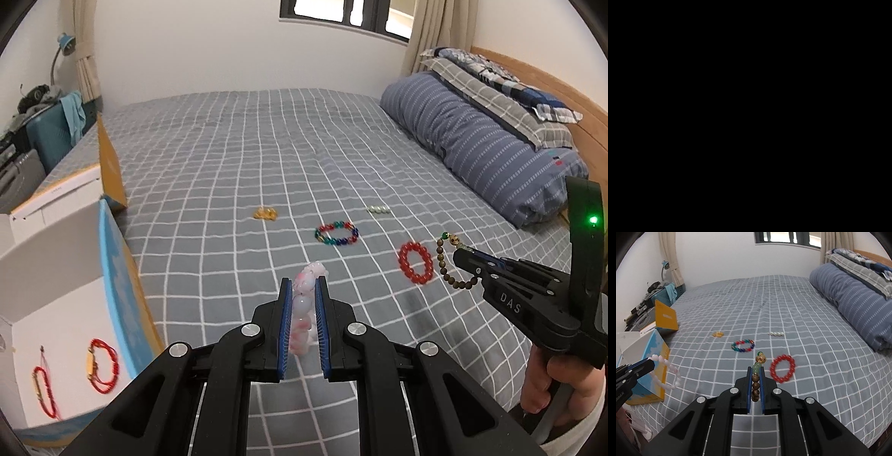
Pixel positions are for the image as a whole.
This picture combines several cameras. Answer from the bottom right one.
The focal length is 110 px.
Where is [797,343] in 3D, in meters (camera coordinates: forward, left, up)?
(0.317, -0.126, 0.002)

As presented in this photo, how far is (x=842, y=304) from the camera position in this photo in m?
0.396

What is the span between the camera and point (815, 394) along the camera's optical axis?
196 mm

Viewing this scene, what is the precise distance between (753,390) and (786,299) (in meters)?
0.640

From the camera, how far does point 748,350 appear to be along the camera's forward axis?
1.017ft

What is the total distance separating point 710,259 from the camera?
0.816m

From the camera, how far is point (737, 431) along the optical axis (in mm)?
154

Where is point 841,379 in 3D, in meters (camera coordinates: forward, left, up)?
(0.204, -0.227, -0.095)

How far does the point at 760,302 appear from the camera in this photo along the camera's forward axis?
0.605 meters

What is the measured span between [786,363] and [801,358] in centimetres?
4.5

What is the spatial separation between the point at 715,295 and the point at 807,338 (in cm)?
82.3

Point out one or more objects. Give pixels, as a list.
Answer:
- brown bead bracelet [756,387]

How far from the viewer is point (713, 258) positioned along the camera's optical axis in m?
0.815

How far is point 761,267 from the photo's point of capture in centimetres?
89.7

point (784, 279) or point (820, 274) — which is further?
point (784, 279)

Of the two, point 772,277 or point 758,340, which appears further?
point 772,277

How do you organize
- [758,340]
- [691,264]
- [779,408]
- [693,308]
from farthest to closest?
[691,264]
[693,308]
[758,340]
[779,408]

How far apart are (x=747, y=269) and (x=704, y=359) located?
104.6cm
